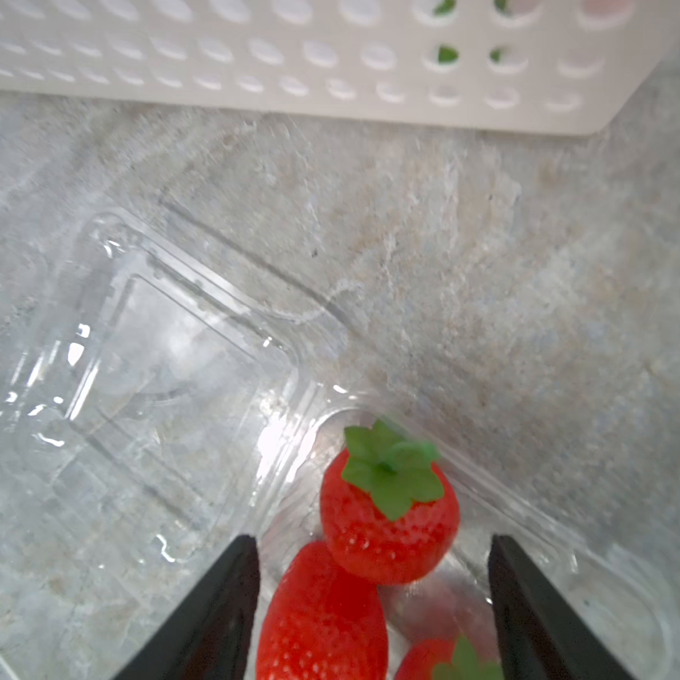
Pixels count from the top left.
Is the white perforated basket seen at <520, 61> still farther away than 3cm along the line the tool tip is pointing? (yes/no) yes
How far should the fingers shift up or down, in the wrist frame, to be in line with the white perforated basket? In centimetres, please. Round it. 10cm up
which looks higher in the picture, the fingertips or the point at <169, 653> the fingertips
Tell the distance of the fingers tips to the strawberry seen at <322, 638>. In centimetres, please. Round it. 3cm
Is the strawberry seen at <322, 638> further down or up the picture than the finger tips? down
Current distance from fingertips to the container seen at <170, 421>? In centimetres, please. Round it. 10cm
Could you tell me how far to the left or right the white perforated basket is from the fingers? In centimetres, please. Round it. 3cm right
